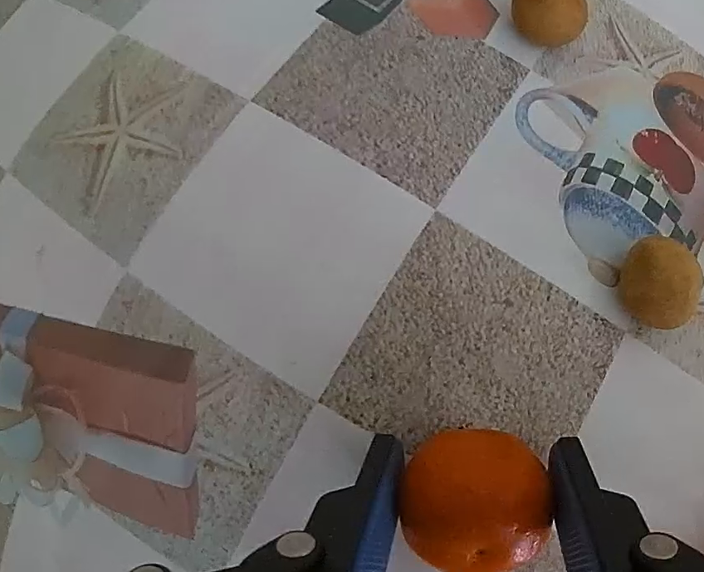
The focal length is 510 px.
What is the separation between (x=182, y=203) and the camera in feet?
0.459

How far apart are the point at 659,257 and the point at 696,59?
0.102 metres

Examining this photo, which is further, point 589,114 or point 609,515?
point 589,114

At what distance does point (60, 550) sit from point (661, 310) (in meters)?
0.187

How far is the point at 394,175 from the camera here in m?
0.141

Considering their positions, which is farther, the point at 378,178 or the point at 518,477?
the point at 378,178

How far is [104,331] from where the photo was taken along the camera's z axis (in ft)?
0.435

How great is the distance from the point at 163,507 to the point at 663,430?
0.145 m

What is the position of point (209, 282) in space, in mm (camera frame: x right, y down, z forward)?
(-39, -1, 135)

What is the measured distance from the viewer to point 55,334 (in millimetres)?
132

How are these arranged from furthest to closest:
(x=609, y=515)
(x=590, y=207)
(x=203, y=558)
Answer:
(x=590, y=207)
(x=203, y=558)
(x=609, y=515)

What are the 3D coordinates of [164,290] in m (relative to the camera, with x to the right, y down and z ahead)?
(-0.052, 0.001, 0.135)

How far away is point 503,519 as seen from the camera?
90mm

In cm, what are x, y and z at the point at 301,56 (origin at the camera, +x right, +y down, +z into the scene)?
(-1.9, -7.2, 15.0)

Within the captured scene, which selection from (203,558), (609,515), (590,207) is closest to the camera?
(609,515)

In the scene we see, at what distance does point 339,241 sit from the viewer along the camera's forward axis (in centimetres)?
13.8

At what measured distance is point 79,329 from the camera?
0.435 ft

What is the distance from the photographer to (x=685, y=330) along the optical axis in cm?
13.2

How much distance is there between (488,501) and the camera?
3.55 inches

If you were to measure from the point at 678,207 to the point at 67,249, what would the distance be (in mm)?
192

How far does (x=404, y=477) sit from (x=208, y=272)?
74 mm

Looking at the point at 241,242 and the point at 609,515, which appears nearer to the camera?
the point at 609,515
